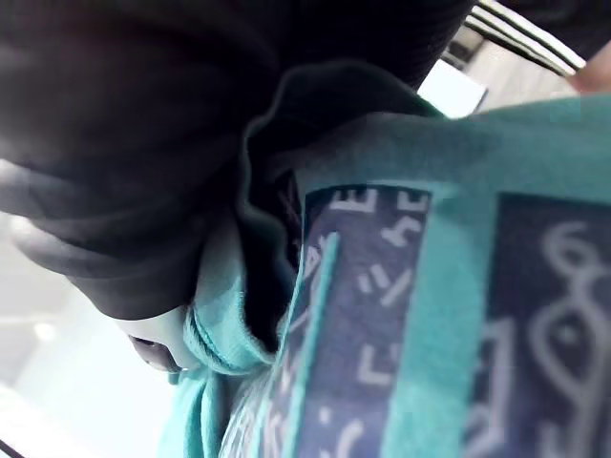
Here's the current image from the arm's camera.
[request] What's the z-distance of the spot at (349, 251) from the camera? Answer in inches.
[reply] 1.7 in
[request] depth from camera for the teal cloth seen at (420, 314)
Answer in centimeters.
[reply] 3.6 cm
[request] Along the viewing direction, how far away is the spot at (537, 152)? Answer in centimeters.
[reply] 3.5 cm
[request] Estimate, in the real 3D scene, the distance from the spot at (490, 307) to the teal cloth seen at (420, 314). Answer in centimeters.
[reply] 0.7 cm
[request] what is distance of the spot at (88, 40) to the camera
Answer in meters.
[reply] 0.033 m
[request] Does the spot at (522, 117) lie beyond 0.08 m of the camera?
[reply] Nope
